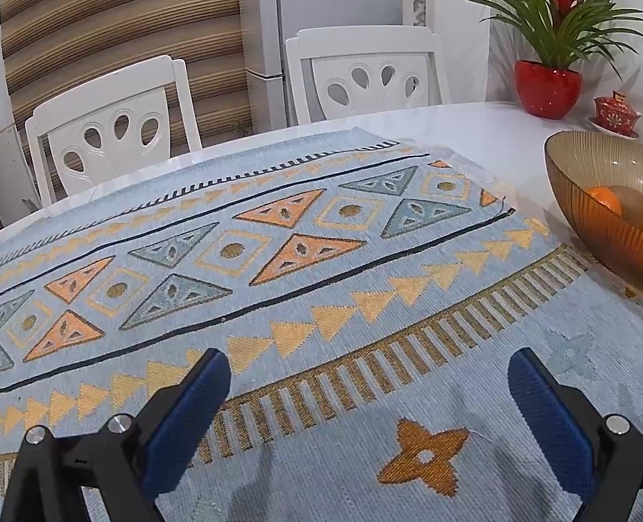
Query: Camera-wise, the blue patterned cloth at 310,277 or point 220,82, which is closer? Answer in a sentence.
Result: The blue patterned cloth at 310,277 is nearer.
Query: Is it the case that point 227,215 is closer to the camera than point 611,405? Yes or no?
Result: no
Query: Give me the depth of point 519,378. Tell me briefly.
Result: Depth: 9.5 centimeters.
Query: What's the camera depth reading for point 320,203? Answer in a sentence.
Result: It's 30.1 centimeters away.
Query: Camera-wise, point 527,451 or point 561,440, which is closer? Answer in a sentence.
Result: The closer one is point 561,440.
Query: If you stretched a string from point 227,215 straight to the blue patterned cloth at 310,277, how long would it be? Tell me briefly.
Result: Best guess: 11.6 centimeters.
